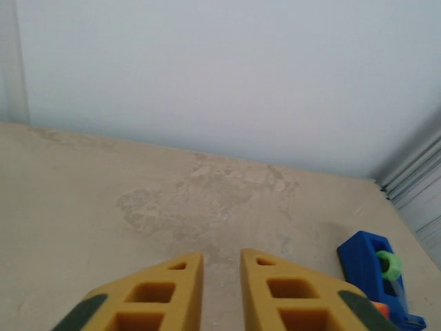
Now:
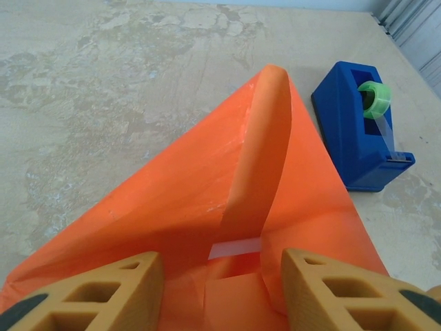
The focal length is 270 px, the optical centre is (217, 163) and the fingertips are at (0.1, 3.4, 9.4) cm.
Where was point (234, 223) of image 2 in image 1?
out of view
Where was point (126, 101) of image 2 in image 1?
[207, 236]
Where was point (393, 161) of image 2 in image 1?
[409, 323]
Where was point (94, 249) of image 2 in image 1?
out of view
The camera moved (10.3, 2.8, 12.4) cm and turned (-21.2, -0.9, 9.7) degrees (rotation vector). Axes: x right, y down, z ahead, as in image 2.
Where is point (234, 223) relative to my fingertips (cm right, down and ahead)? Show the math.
Same point in image 1: out of view, so can't triangulate
Depth ≈ 9.2 cm
Right of the camera = (x - centre x) × depth / focal length = (234 - 217) × 9.2 / 270 = 0.6 cm
Down from the camera = (y - centre y) × depth / focal length = (223 - 163) × 9.2 / 270 = 2.0 cm
Offset = (right, down, depth) - fingertips = (0.6, 2.0, 9.2) - (0.1, 3.4, 9.4) = (0.5, -1.4, -0.2) cm
Between the fingers? maybe
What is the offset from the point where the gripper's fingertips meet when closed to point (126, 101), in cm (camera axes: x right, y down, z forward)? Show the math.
Same point in image 1: (207, 236)
Lens distortion: small
With the camera's turn undone = (207, 236) rotated by (21.2, 0.9, -9.7) degrees = (215, 135)
Shift in x = 215 - 126 = 89 px
Pixels from centre = 215 - 217 = -2 px
Depth = (focal length × move right - pixels from centre × move ahead) / shift = (270 × 10.3 - (-2) × 12.4) / 89 = (2781 - (-24.8)) / 89 = 2805.8 / 89 = 31.5 cm
Right of the camera ≈ -10.7 cm
Down from the camera ≈ -7.4 cm
Offset = (right, down, depth) - fingertips = (-10.7, -7.4, 31.5) - (0.1, 3.4, 9.4) = (-10.8, -10.8, 22.1) cm
Between the fingers? no
